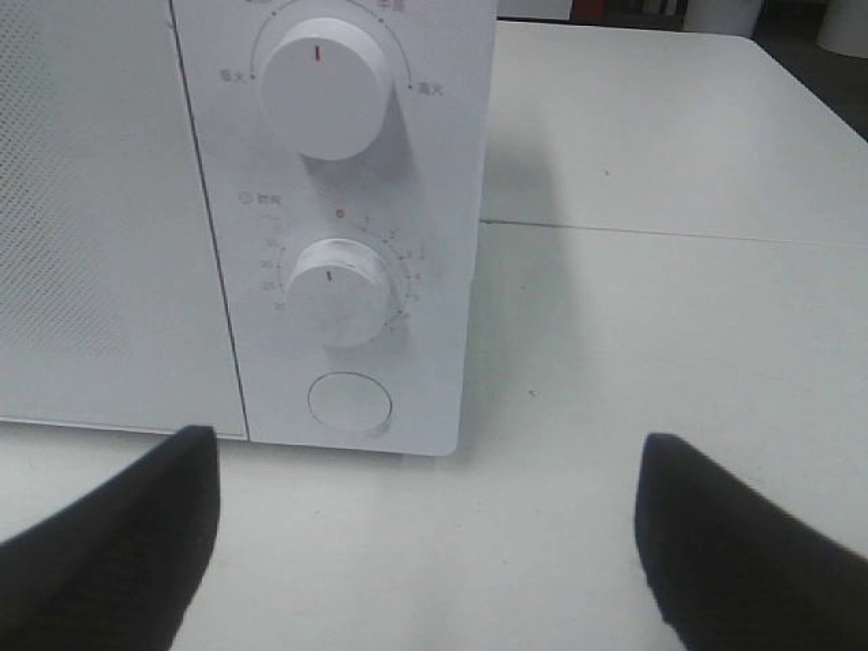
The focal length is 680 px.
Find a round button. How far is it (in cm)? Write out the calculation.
Pixel: (350, 402)
Edges: (308, 399), (390, 404)
Size in pixels = √((390 − 308)² + (404 − 399)²) = 82 px
Physical size ≈ 3.5 cm
Depth = focal length × physical size ÷ size in pixels = 680 × 3.5 ÷ 82 = 29.0 cm
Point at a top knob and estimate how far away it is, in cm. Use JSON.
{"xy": [323, 80], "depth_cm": 19.3}
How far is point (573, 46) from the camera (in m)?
0.888
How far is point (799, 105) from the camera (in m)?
0.752
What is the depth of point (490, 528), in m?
0.289
